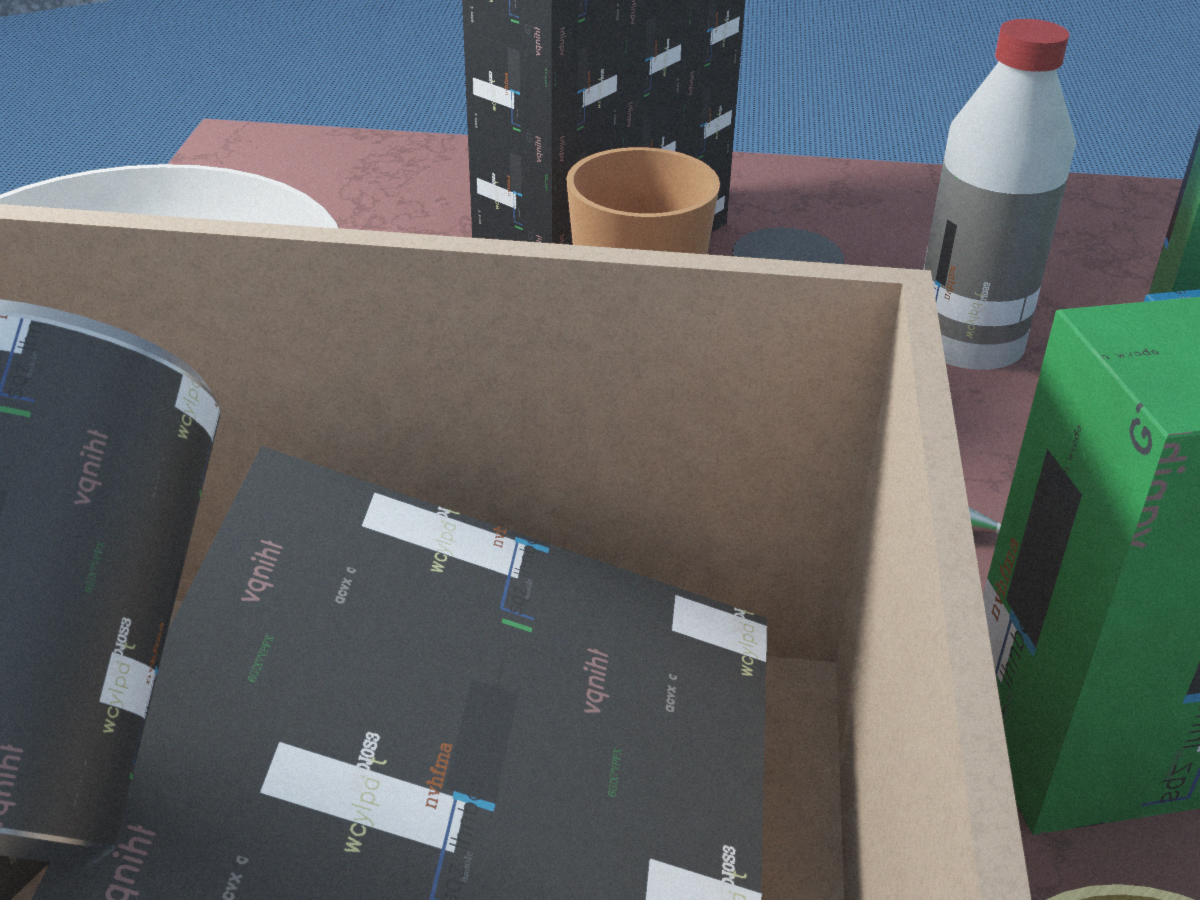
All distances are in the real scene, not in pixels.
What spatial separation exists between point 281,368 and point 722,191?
15.18 inches

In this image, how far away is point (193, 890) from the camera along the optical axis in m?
0.32

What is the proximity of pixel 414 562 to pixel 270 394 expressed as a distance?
0.320 feet

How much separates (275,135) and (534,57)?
0.32 metres

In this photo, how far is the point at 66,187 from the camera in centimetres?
68.1

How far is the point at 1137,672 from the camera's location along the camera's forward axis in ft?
1.39

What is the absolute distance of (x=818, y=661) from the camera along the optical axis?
0.53 m

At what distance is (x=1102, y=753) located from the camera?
0.45 meters

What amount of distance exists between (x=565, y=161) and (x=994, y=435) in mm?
242

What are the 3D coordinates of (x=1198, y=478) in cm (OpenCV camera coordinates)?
(16.4, 0.8, 37.6)

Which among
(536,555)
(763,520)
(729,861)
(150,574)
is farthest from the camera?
(763,520)

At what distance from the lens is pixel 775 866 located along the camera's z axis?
0.45 meters

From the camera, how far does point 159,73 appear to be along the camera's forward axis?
249.9 centimetres

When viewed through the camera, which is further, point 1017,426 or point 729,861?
point 1017,426

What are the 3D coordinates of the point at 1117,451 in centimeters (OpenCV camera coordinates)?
(14.6, 0.0, 38.9)

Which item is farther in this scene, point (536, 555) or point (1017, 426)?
point (1017, 426)

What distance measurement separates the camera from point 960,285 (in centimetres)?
66.9

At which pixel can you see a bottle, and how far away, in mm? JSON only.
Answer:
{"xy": [1001, 199], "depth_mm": 636}
